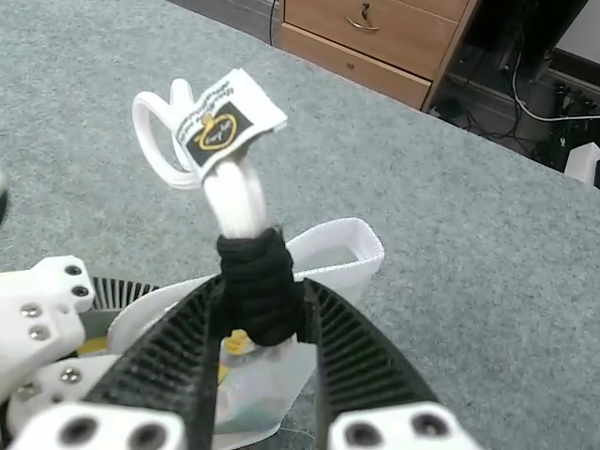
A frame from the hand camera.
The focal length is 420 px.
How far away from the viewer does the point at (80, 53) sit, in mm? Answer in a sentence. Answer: The camera is separated from the point at (80, 53) by 507 millimeters.
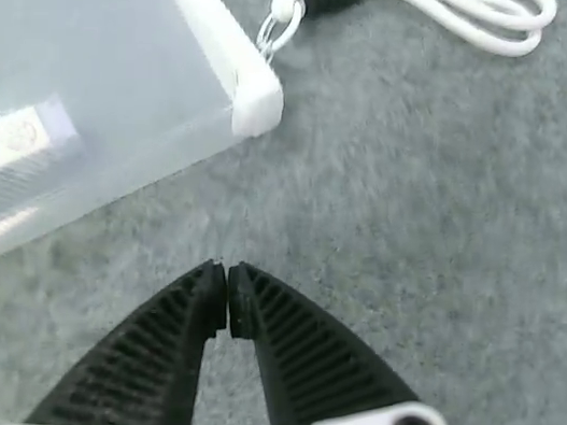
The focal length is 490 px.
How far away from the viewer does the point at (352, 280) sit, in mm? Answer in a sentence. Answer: The camera is separated from the point at (352, 280) by 174 millimeters.
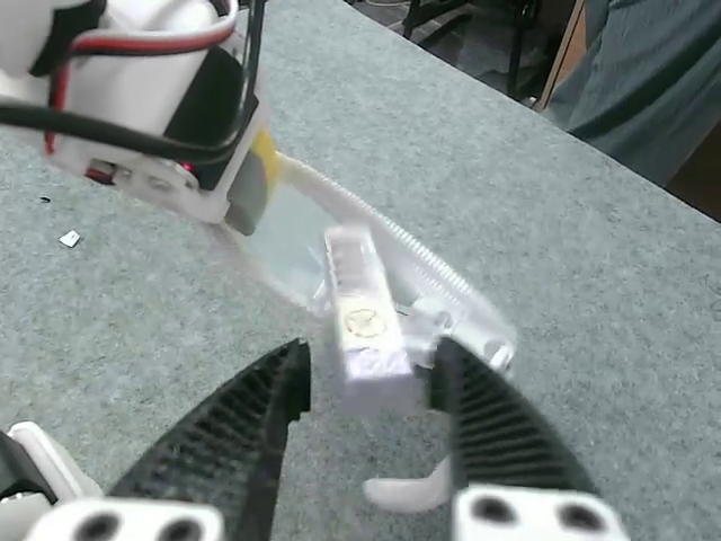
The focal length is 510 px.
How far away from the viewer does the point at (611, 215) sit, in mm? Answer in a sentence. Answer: The camera is separated from the point at (611, 215) by 421 millimeters.
